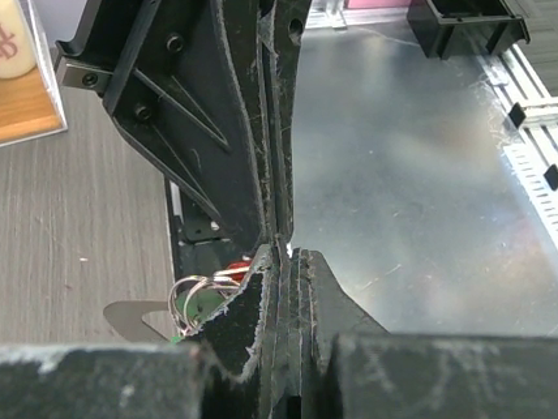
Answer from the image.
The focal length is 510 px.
If you measured straight from point (215, 25) to point (472, 68) with a ruler, what would you get (inches)? Tell me briefly.
=> I get 28.8 inches.
Depth estimate for point (454, 247), please. (Unit: inches) Tell me briefly.
=> The camera is 24.6 inches from point (454, 247).
How do point (546, 73) and point (497, 144) compare, which is closer to the camera? Tell me briefly.
=> Closer: point (497, 144)
Could you estimate how much farther point (472, 68) is from the camera than point (215, 25) (inches)? Tell me briefly.
=> Just about 24.9 inches.
Can you tell how much farther the camera is from point (26, 88) than from point (261, 71) (inches)? Tell me briefly.
=> Point (26, 88) sits 20.5 inches further back.
Using depth, how far is point (26, 88) from point (546, 73) (inches)? Tell me briefly.
=> Roughly 76.0 inches.
